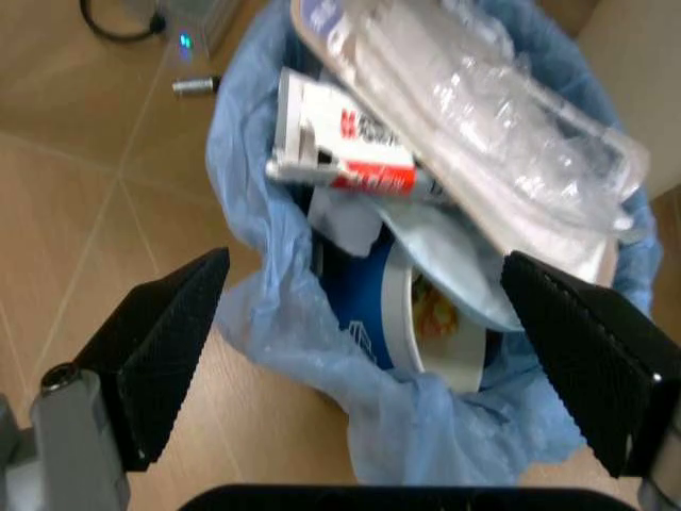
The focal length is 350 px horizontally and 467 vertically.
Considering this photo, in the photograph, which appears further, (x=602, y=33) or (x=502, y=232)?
(x=602, y=33)

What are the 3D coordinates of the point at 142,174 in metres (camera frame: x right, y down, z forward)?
(-0.251, -0.081, 0.441)

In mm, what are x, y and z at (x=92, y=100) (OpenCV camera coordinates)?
(-332, -159, 462)

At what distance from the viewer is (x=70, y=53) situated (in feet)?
1.573

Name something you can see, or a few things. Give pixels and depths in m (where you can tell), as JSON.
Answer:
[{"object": "blue-white paper cup", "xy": [407, 319]}, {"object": "crinkled light-blue bag", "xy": [266, 309]}, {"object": "clear plastic package", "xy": [479, 117]}, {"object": "red-and-white wrapper", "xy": [347, 139], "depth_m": 0.162}]

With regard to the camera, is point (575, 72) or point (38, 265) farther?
point (38, 265)

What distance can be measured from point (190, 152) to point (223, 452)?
287mm

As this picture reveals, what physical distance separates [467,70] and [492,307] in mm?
93

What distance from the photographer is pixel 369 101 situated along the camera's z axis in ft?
0.539

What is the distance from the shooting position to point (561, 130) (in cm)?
19.3

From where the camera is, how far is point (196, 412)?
0.367m

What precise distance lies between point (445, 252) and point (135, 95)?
47.4 cm

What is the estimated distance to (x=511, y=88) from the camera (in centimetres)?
18.2

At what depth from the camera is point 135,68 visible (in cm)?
48.6

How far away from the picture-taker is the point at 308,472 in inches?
14.27

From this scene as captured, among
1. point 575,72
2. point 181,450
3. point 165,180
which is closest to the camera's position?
point 575,72

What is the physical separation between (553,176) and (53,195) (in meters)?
0.517

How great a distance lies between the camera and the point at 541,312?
0.102 m
